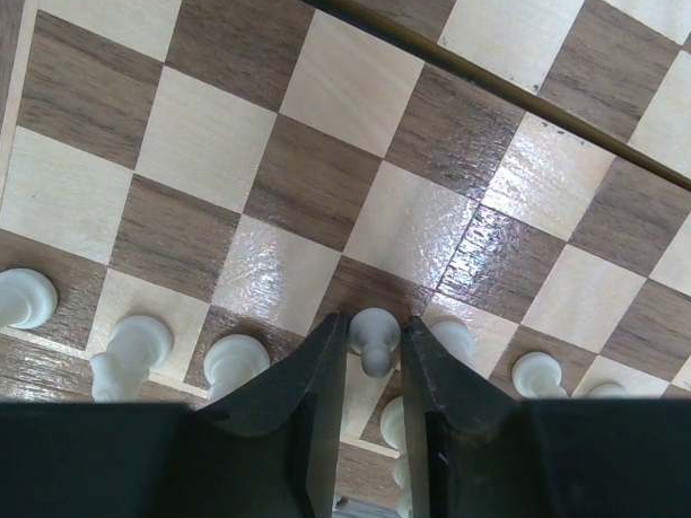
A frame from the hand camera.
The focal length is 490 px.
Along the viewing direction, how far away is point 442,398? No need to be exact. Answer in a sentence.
Its depth is about 8 centimeters.

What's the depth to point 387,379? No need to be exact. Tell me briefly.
Approximately 16 centimeters.

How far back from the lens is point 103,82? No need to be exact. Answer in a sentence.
That's 13 centimeters.

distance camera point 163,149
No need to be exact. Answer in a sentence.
That's 13 centimeters.

